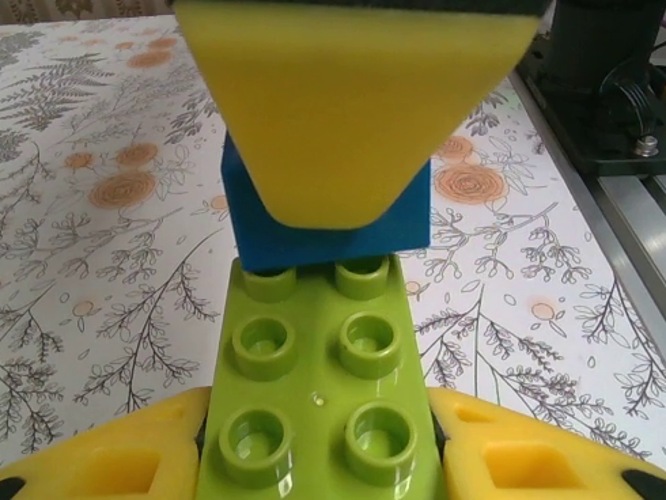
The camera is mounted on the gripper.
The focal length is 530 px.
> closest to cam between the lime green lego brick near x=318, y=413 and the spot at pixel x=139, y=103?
Should be the lime green lego brick near x=318, y=413.
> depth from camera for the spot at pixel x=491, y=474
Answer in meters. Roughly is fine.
0.07 m.
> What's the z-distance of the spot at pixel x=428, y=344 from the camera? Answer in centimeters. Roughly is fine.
Depth: 22 cm.
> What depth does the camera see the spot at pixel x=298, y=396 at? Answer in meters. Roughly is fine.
Roughly 0.08 m.
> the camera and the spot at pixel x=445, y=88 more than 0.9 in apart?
Yes.
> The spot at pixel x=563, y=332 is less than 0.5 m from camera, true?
Yes.
